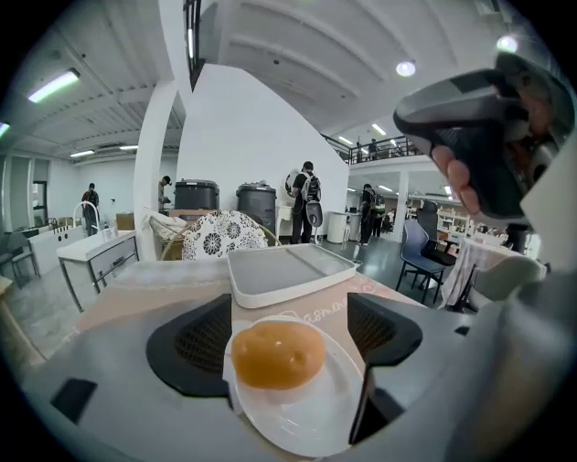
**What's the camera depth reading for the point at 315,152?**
Maybe 2.91 meters.

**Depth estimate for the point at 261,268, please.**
The point at 261,268 sits about 0.34 meters away.

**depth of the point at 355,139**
Somewhere near 6.47 meters.

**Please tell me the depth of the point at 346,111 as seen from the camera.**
4.88 meters or so.

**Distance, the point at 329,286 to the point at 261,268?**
approx 0.17 meters

